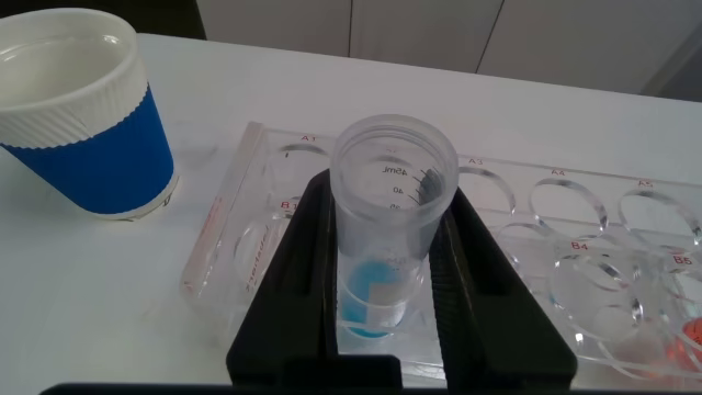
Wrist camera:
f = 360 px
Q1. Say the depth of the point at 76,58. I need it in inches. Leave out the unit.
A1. 6.6

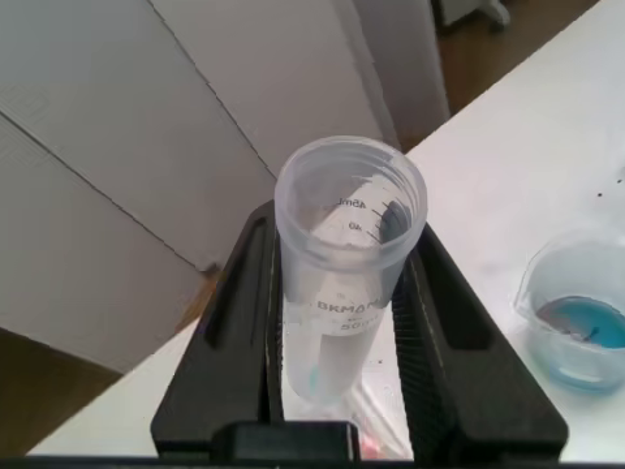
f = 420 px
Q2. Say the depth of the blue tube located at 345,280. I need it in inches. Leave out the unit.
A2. 3.9

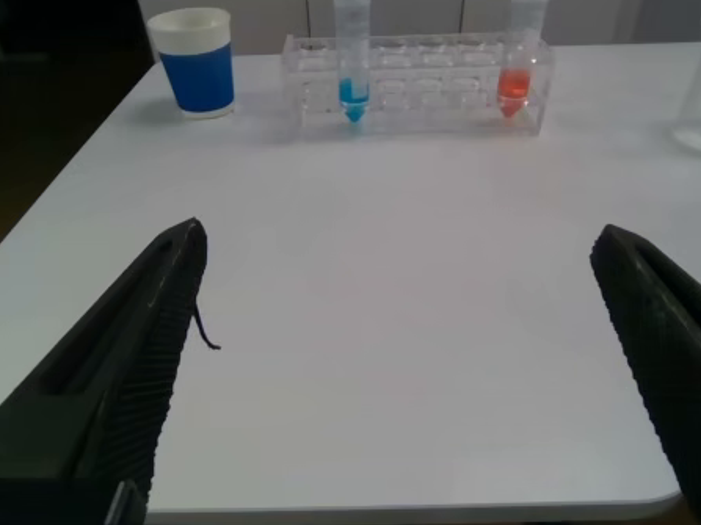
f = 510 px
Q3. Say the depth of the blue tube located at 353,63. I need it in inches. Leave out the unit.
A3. 17.5

